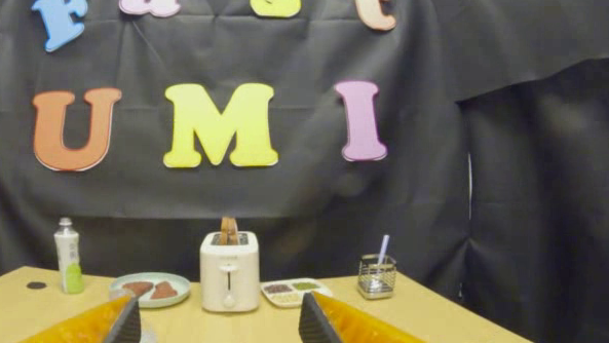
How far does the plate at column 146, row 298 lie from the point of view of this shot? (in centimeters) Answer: About 59.5 cm
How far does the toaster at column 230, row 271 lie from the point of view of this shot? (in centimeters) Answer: About 61.2 cm
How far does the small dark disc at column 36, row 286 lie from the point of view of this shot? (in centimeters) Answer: About 56.2 cm
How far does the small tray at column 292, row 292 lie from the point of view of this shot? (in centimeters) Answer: About 72.0 cm
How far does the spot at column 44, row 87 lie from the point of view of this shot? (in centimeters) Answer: About 79.4 cm
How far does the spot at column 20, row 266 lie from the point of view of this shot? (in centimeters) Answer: About 70.8 cm
